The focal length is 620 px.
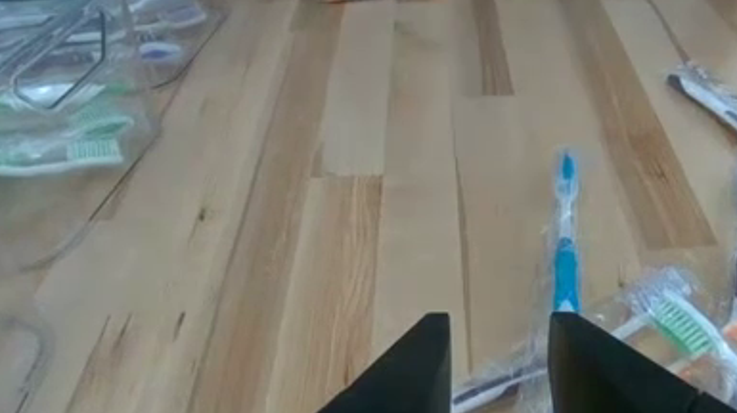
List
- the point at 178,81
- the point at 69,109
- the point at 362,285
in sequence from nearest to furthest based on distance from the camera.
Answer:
the point at 362,285
the point at 69,109
the point at 178,81

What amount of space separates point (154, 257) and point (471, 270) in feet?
0.556

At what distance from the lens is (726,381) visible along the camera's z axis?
0.228 meters

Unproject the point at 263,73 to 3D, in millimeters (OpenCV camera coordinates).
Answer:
(-77, -99, 483)

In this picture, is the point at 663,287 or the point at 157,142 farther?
the point at 157,142

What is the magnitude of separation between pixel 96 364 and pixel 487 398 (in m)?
0.178

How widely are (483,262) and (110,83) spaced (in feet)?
0.888

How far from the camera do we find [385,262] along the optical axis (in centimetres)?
32.0

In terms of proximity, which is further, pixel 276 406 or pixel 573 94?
pixel 573 94

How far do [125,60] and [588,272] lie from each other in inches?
12.91

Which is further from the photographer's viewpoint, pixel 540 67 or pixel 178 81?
pixel 178 81

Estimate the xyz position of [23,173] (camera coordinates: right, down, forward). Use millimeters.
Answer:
(-204, -19, 400)

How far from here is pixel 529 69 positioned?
0.443 m

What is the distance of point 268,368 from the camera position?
282 mm

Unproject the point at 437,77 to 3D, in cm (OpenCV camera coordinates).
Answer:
(5.1, -9.3, 45.1)

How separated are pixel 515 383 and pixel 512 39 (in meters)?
0.309

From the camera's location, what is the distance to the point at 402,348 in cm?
8.8

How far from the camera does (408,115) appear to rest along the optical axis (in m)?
0.417

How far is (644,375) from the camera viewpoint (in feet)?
0.244

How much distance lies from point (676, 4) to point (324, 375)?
0.428 meters

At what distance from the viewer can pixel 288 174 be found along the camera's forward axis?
1.266 feet

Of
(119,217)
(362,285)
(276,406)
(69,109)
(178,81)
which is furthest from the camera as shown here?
(178,81)

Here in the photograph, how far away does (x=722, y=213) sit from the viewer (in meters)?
0.313
